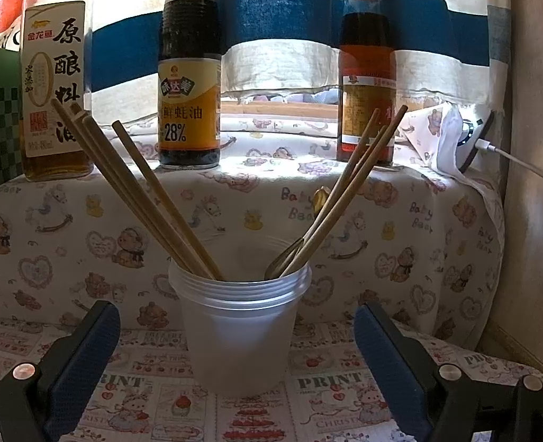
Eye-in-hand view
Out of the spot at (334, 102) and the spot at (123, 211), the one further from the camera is the spot at (334, 102).
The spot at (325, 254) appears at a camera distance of 11.4 in.
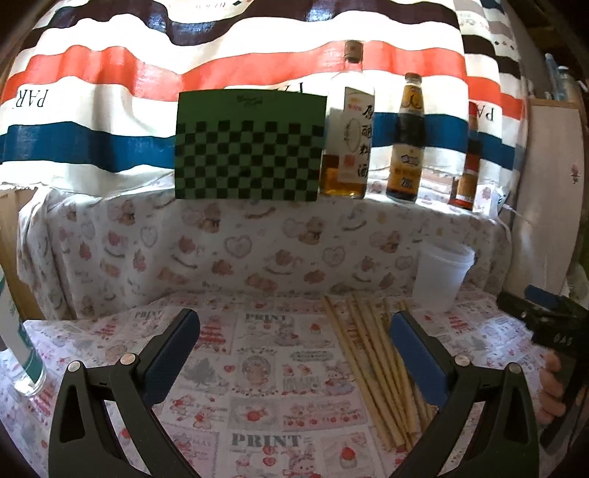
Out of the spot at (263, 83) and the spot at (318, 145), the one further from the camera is the spot at (263, 83).
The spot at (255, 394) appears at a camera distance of 6.6 in.
